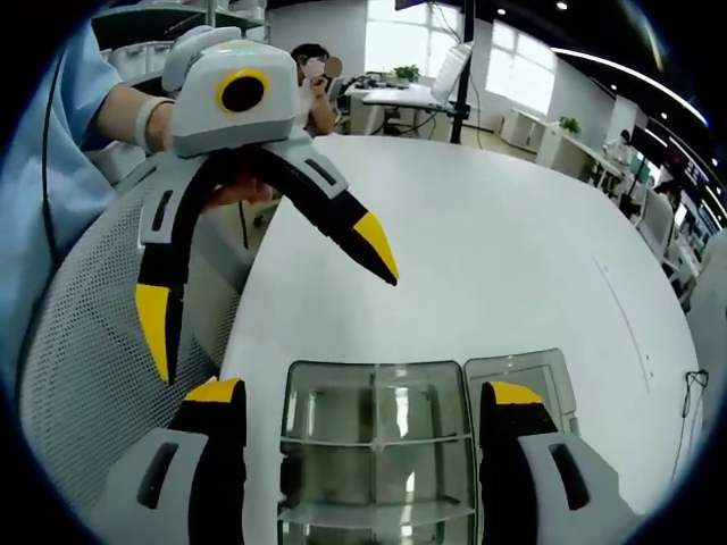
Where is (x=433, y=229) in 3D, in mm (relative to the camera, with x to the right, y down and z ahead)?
(94, -64, 313)

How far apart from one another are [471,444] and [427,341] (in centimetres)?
10.7

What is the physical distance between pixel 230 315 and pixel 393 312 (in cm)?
17.5

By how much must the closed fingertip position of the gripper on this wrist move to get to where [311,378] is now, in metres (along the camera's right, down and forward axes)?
(-0.039, 0.007, 0.023)

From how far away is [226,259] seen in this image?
0.238 m

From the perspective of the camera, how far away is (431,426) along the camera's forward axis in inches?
6.16

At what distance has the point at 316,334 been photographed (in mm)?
211

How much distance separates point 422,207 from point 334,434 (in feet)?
1.048

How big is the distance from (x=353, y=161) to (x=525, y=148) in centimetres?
466.5

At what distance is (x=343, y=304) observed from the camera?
23.2 centimetres

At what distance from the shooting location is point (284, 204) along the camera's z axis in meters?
0.349

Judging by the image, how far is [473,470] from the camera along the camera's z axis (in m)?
0.101

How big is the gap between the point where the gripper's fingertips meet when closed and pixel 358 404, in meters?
0.059

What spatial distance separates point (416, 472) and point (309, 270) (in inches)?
8.78

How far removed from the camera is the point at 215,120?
0.087 metres

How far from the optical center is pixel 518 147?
3.300m

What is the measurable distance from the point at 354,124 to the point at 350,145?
2191mm

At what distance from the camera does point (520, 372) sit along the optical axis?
0.156 m

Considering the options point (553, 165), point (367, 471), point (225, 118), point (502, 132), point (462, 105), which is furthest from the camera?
point (502, 132)

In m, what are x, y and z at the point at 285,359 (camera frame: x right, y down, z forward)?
(-0.068, 0.072, 0.193)

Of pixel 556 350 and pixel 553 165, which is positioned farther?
pixel 553 165

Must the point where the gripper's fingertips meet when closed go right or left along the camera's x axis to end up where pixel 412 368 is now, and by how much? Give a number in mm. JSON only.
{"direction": "right", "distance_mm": 28}

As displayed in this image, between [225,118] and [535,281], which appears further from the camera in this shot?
[535,281]

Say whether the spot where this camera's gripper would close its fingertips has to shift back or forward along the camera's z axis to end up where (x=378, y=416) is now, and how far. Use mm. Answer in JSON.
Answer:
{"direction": "forward", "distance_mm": 38}

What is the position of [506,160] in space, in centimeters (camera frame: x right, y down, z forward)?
(41.8, -34.4, 55.7)

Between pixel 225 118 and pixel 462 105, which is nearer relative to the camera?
pixel 225 118

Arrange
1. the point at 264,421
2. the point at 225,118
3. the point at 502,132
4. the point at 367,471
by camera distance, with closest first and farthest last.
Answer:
1. the point at 225,118
2. the point at 367,471
3. the point at 264,421
4. the point at 502,132
